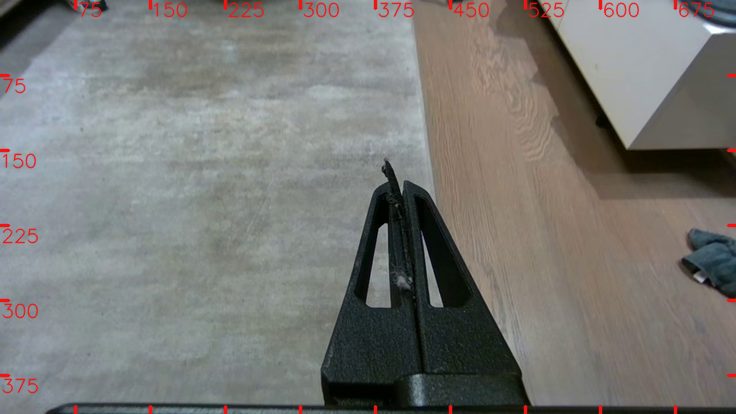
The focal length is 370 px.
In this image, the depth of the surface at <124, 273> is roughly 87 cm.
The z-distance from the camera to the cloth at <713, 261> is 80 cm.
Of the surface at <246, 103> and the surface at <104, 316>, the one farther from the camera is the surface at <246, 103>.
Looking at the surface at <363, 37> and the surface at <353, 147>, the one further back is the surface at <363, 37>.
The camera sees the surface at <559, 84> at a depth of 127 cm.
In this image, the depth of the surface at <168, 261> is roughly 88 cm.
